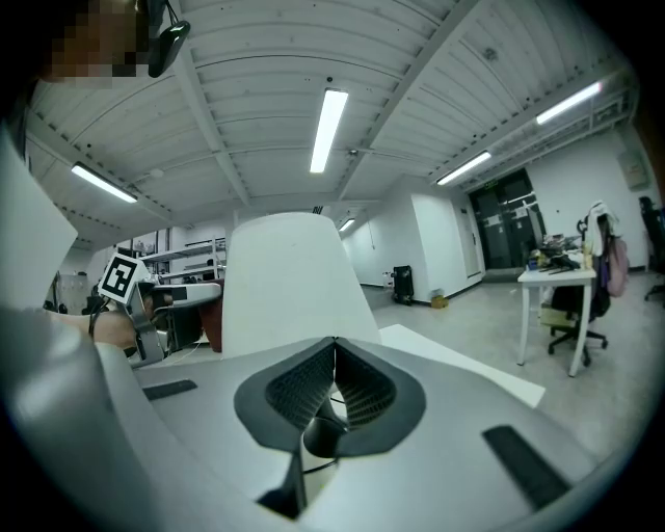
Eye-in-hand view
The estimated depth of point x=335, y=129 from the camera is 134 cm.
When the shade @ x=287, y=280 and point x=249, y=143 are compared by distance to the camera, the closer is the shade @ x=287, y=280.
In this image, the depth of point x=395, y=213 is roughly 353 cm.
